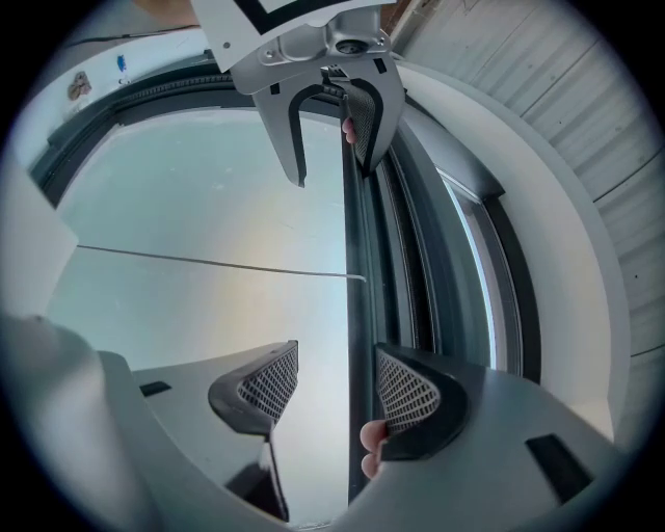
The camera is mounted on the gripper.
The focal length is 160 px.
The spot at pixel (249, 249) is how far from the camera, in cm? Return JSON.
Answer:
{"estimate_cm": 17.4}
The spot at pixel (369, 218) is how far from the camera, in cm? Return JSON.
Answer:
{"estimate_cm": 12.8}
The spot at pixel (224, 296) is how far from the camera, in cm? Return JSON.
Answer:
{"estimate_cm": 15.0}
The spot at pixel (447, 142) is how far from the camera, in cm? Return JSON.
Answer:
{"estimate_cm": 35.1}
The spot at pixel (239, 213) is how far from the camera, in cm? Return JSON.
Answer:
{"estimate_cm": 18.5}
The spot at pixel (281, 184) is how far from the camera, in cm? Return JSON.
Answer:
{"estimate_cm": 21.9}
